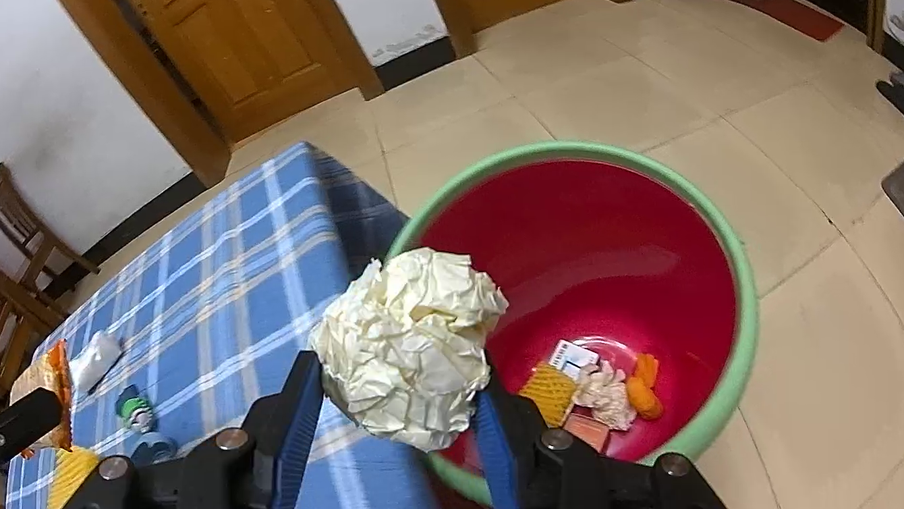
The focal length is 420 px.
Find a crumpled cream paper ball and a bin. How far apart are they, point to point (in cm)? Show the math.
Crumpled cream paper ball: pixel (409, 327), depth ≈ 9.9 cm
Bin: pixel (740, 274), depth ≈ 16.1 cm
Offset in the image plane ≈ 18.0 cm
Depth offset = 16.1 - 9.9 = 6.2 cm
Distance = √(offset in the image plane² + depth offset²) = √(18.0² + 6.2²) = 19.0 cm
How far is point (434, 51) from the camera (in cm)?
161.9
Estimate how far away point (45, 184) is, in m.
1.647
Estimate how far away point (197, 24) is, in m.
1.594
